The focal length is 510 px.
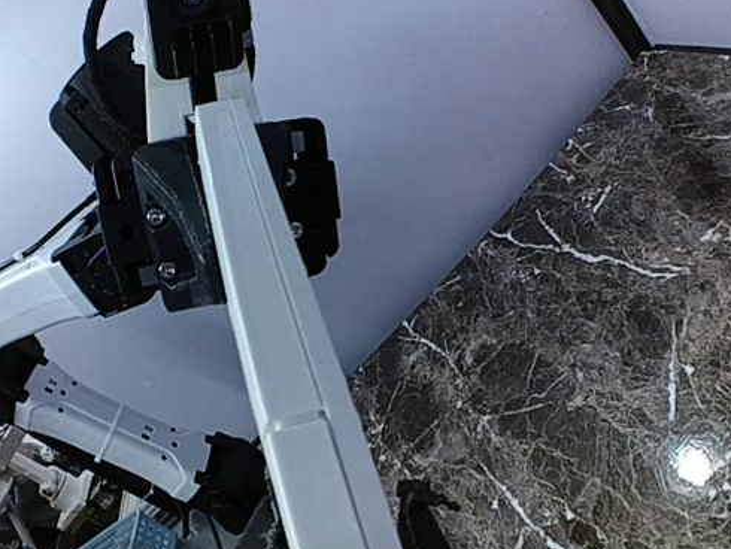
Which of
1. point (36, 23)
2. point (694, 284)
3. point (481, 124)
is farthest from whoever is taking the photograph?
point (481, 124)

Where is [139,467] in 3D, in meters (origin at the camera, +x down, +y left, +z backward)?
(0.192, 0.220, -0.445)

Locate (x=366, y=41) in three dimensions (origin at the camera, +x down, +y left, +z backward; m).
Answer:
(-0.276, -0.003, -0.564)

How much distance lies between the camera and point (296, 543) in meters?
0.065

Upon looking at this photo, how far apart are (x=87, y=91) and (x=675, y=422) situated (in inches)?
16.93

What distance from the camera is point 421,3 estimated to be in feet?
1.842

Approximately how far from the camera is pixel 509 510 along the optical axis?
0.373m

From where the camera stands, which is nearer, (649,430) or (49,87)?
(649,430)

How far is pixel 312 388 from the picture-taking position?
8.1 centimetres

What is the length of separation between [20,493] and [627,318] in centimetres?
357.4

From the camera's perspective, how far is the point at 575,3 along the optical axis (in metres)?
0.603

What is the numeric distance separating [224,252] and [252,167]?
1.02 inches

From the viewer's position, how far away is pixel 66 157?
0.527 meters

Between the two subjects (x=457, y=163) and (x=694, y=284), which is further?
(x=457, y=163)

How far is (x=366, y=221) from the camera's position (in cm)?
64.9

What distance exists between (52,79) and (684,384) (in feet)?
2.280

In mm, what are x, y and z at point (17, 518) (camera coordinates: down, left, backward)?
(1690, 2339, -2640)

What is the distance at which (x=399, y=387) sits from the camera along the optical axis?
1.917ft

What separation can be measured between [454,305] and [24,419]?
0.483m

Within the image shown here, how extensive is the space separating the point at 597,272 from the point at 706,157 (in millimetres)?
165

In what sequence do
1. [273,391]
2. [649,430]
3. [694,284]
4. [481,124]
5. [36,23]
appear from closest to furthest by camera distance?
[273,391], [649,430], [694,284], [36,23], [481,124]

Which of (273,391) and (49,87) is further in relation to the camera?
(49,87)

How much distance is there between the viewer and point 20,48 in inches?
18.23
